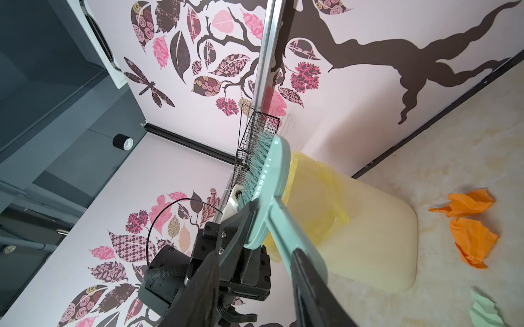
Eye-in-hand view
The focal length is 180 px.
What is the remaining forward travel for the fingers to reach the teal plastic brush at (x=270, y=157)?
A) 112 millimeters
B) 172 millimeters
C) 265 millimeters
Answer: A)
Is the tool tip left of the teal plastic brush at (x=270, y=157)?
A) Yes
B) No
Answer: A)
